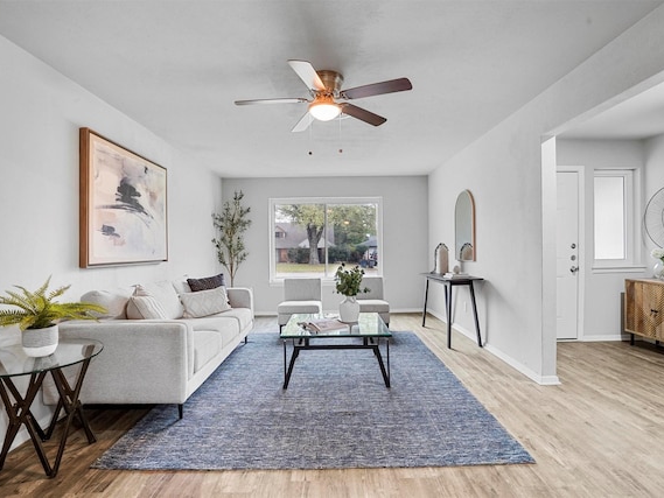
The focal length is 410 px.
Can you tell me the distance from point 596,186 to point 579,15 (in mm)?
3334

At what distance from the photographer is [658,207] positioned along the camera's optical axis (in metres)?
4.54

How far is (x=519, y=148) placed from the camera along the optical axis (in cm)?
378

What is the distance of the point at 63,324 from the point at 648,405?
412 centimetres

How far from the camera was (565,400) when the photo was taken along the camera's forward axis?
3071 millimetres

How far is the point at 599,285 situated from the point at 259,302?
16.4ft

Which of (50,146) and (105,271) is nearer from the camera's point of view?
(50,146)

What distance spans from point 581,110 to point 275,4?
2.20 meters

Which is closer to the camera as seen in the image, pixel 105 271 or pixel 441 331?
pixel 105 271

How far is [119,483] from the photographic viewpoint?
6.81ft

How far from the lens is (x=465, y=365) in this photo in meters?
3.99

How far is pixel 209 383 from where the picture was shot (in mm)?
3543

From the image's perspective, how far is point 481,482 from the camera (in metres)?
2.05

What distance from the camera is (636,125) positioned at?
4245 millimetres

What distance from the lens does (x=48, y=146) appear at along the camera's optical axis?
2.77 meters

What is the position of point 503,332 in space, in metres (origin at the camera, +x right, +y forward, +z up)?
(1.75, 4.18, -0.86)

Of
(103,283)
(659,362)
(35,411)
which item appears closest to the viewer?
(35,411)

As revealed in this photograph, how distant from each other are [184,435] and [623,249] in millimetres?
5120

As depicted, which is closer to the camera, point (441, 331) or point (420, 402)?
point (420, 402)

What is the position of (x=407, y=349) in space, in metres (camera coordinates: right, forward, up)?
(0.85, 4.60, -1.13)

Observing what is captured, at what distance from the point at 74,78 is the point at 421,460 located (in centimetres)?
344

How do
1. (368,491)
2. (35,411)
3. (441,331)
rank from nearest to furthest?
(368,491) < (35,411) < (441,331)

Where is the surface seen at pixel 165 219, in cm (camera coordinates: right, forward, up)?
(-185, 453, 32)
